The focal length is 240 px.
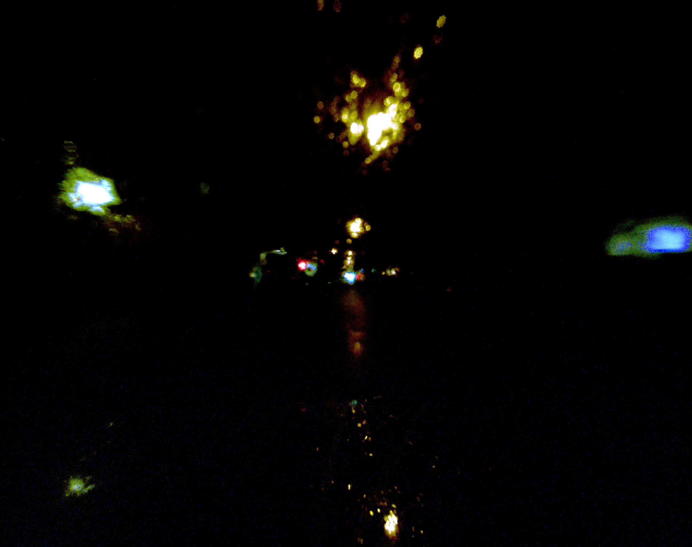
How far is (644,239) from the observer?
8.06 metres

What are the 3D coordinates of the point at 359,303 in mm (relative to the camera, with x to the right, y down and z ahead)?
(675, 1502, 13659)

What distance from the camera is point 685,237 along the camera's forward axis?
709 centimetres

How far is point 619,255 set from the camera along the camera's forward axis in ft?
27.6

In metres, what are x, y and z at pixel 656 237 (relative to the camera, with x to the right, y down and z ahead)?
(9.88, -1.24, 7.77)

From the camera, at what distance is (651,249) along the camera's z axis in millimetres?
7883

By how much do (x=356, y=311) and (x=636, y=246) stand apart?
10.1 meters

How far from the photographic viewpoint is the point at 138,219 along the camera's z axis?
57.6ft

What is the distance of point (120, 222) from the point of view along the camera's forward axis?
1756 centimetres

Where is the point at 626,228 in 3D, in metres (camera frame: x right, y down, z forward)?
(9.46, -1.62, 8.24)

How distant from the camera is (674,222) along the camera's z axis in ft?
22.7

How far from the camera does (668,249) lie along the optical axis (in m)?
7.49

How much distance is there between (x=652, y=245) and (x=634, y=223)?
1.06 meters

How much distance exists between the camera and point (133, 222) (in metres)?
17.6

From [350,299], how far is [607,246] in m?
11.7
